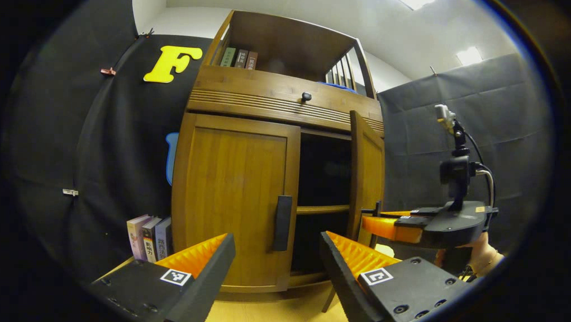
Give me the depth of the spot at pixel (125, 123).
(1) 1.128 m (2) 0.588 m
(2) 0.588 m
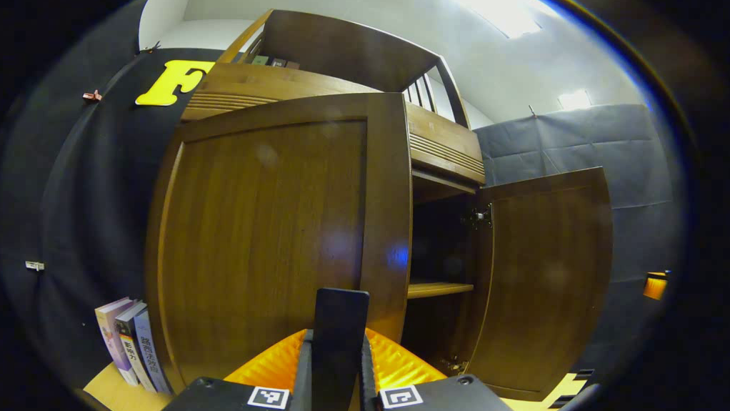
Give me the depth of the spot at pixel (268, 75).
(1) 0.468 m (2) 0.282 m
(2) 0.282 m
